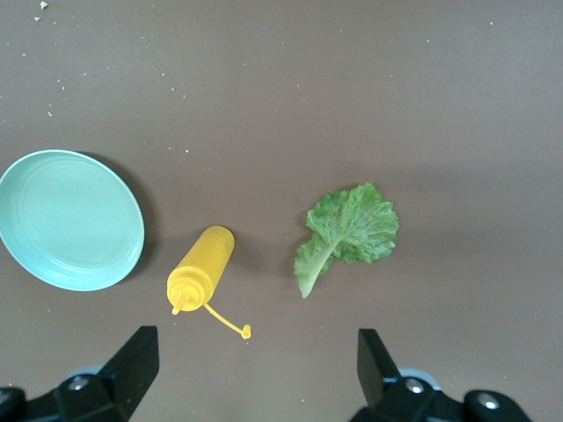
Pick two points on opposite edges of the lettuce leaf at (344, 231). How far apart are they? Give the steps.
Actual size ~ 14.3 cm
Opposite edges: (297, 256), (392, 207)
Size in the image = sqrt((392 - 297)**2 + (256 - 207)**2) = 107 px
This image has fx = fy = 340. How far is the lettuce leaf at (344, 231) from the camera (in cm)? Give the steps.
Depth = focal length * actual size / size in the image = 340 * 14.3 / 107 = 45.4 cm
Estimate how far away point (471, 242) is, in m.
0.470
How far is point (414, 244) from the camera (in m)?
0.473
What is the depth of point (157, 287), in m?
0.502
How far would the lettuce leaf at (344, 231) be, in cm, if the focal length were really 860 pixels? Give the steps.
Depth = focal length * actual size / size in the image = 860 * 14.3 / 107 = 114.9 cm
